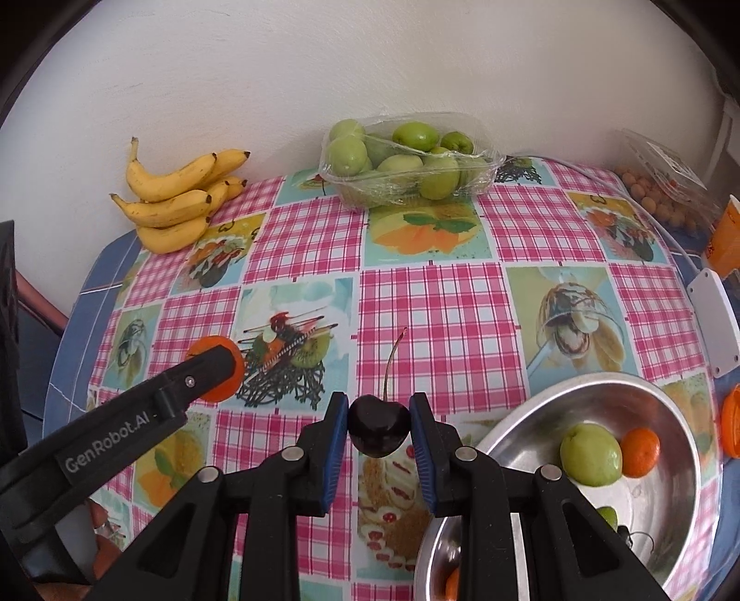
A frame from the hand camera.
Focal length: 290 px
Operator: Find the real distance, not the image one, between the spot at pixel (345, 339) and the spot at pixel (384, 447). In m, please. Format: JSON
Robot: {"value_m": 0.120}
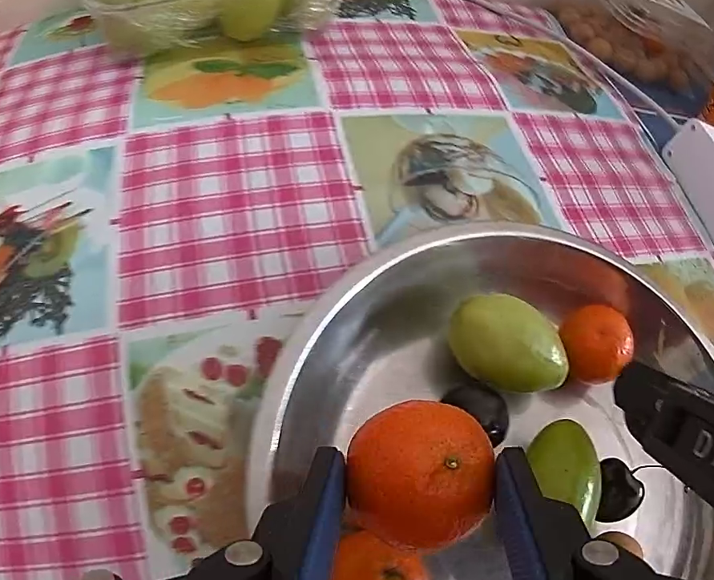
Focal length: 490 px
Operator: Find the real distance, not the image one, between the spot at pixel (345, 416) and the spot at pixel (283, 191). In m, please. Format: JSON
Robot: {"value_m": 0.122}
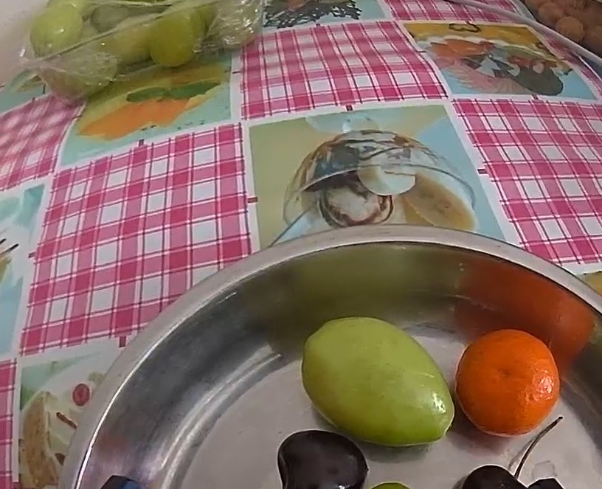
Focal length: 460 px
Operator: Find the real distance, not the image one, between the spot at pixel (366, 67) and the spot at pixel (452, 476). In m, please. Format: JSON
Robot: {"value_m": 0.249}
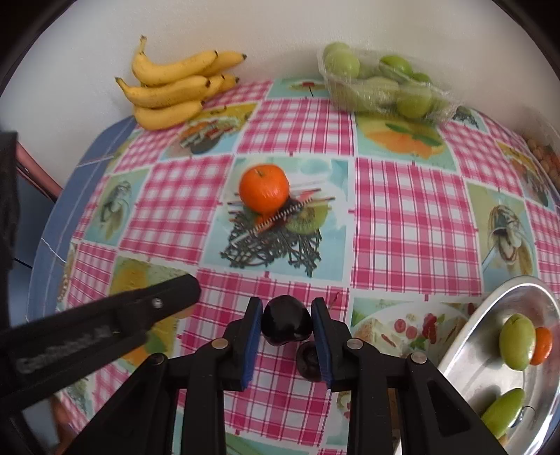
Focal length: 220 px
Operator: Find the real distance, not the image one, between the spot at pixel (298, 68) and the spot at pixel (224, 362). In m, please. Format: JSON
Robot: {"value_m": 0.393}
